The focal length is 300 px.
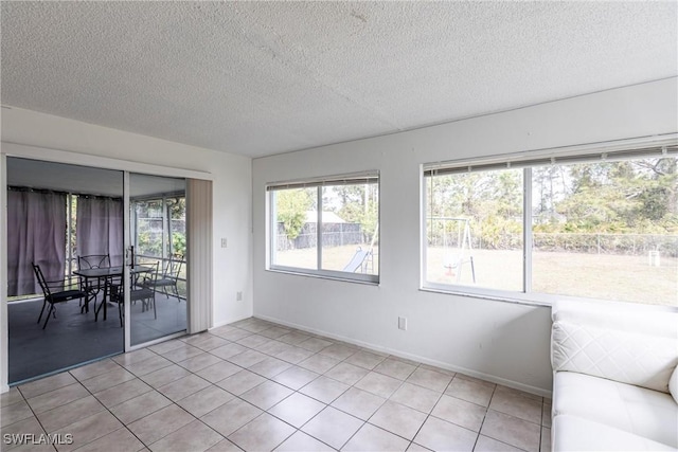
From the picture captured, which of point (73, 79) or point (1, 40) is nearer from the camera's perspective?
point (1, 40)

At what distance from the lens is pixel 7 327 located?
2.53m

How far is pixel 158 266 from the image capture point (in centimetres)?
364

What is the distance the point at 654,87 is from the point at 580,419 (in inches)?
88.5

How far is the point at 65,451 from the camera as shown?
1832 millimetres

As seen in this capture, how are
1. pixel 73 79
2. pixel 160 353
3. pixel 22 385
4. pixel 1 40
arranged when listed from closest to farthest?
pixel 1 40 < pixel 73 79 < pixel 22 385 < pixel 160 353

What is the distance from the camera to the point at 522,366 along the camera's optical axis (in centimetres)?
253

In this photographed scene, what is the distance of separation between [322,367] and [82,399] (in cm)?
196

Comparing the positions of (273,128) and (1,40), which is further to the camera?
(273,128)

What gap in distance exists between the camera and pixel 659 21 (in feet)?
4.85

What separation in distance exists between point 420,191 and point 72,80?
2934 millimetres

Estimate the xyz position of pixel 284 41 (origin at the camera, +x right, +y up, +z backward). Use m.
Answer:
(-0.30, 1.01, -1.65)

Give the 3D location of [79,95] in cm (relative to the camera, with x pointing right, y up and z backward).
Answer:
(-201, 101, -233)

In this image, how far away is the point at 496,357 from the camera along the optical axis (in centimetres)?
265

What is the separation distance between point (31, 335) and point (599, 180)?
507 centimetres

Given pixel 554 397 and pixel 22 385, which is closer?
pixel 554 397

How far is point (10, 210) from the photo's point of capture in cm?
256

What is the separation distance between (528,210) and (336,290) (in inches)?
86.1

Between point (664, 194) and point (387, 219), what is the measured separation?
2.12 metres

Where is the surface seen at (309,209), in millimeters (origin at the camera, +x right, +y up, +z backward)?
(-393, 229, -4047)

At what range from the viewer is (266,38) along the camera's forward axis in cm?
162

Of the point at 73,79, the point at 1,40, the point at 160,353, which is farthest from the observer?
the point at 160,353

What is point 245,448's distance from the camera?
1.87 metres
